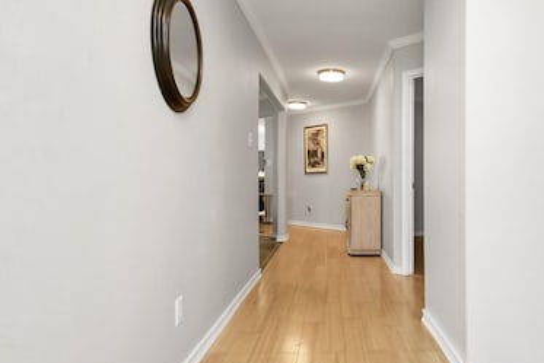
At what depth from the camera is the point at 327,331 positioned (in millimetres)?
2484

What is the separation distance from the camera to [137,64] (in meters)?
1.59

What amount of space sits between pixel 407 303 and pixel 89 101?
2569 millimetres

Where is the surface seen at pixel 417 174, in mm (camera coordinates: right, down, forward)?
(2508, -125, 6639)

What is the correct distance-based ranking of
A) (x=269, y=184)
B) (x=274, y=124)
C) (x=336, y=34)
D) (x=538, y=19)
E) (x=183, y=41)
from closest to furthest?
(x=538, y=19) → (x=183, y=41) → (x=336, y=34) → (x=274, y=124) → (x=269, y=184)

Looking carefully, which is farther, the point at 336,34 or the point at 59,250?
the point at 336,34

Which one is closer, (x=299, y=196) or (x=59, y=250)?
(x=59, y=250)

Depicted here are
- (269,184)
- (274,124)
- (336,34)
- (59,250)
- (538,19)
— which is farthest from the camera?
(269,184)

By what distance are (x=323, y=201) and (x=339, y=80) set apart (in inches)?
104

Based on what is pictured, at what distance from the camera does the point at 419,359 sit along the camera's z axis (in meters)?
2.04

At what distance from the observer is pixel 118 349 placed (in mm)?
1441

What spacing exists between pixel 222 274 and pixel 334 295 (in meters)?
1.09

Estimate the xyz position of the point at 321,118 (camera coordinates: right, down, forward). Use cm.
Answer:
(96, -117, 753)

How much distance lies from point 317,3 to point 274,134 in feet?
10.1

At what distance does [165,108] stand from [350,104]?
18.1ft

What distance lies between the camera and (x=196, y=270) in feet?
7.14

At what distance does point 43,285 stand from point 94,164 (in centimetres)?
38

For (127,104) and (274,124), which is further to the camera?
(274,124)

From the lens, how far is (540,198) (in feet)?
4.96

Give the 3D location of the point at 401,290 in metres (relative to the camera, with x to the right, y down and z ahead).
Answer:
(1.12, 0.93, 3.33)

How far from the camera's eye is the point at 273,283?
3713 mm

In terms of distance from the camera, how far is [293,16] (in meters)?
3.49

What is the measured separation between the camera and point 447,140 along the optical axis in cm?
209
